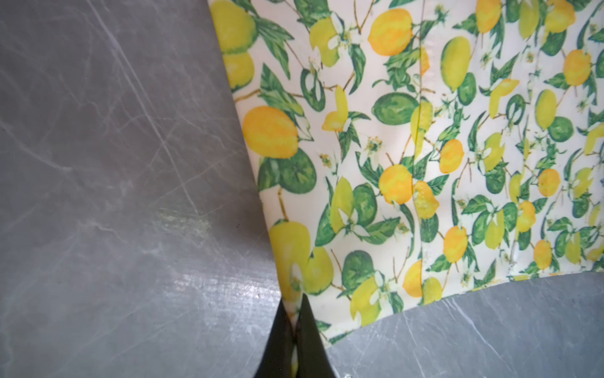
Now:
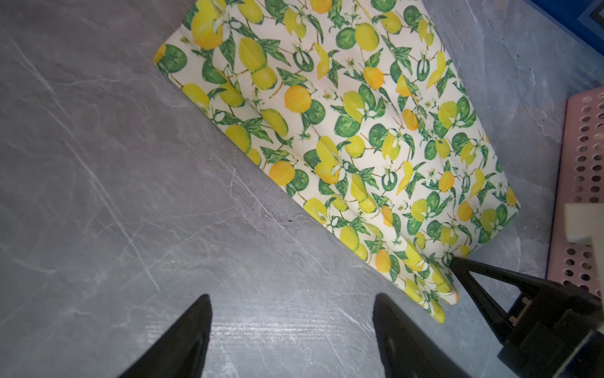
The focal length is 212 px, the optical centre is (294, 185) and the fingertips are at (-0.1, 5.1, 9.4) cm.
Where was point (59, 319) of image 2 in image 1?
[78, 232]
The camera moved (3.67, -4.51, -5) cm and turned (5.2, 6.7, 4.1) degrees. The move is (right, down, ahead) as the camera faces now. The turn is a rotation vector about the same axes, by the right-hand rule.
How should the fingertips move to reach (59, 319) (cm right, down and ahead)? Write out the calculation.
Same point in image 1: (78, 232)
Lens distortion: small
Without the rotation = (78, 232) rotated by (-5.2, -6.7, -4.1) degrees = (18, 280)
Shift in x = 18 − 59 = -41 px
Pixels from centre = 18 − 294 = -276 px
Depth = (focal length × move right − pixels from centre × move ahead) ÷ shift = (212 × 3.67 − (-276) × (-5)) ÷ (-41) = (778.04 − 1380) ÷ (-41) = -601.96 ÷ (-41) = 14.7 cm
Right of the camera ≈ -16.3 cm
Down from the camera ≈ 8.7 cm
From the fingertips = (right, down, depth) − fingertips = (-16.3, 8.7, 14.7) − (-0.1, 5.1, 9.4) = (-16.2, 3.6, 5.3) cm
Between the fingers? no
